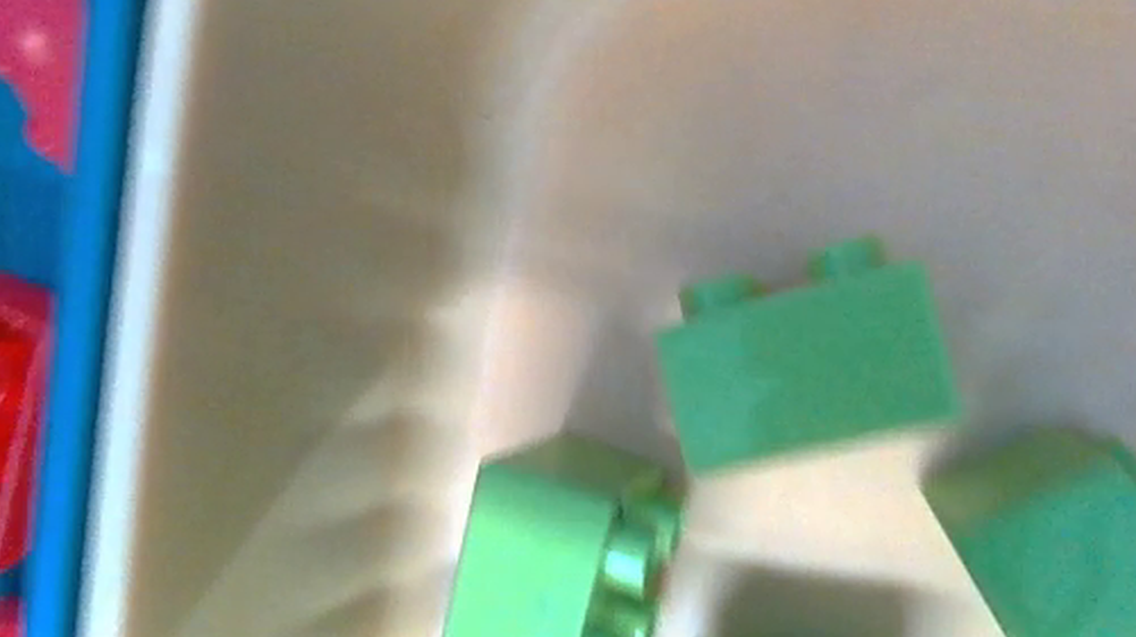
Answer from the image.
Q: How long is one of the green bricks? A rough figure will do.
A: 3 centimetres
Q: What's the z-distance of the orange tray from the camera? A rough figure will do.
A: 11 centimetres
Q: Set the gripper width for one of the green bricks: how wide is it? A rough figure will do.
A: 2 centimetres
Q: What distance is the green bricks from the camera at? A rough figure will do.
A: 10 centimetres
